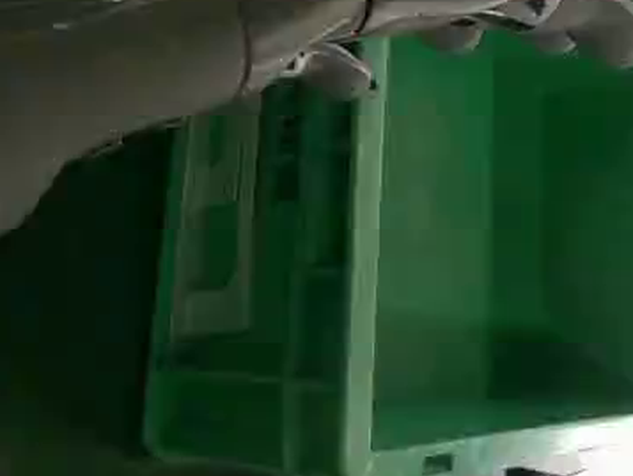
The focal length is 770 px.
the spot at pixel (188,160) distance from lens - 339 mm
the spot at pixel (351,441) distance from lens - 257 mm
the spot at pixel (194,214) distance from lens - 336 mm
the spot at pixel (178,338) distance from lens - 327 mm
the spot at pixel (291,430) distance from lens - 271 mm
